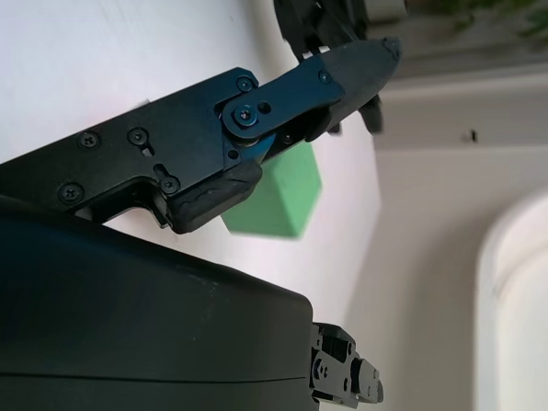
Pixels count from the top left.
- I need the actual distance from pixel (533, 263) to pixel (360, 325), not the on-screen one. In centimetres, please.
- 60.5 centimeters
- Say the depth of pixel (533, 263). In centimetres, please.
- 107.4 centimeters
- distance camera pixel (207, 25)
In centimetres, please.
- 34.4 centimeters
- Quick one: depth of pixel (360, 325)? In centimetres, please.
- 91.9 centimeters
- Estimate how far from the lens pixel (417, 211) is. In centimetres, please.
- 118.7 centimeters
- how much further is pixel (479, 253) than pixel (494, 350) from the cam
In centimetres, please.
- 22.9 centimeters
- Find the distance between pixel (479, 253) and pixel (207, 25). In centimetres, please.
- 92.4 centimeters
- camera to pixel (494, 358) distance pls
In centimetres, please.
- 72.0 centimeters
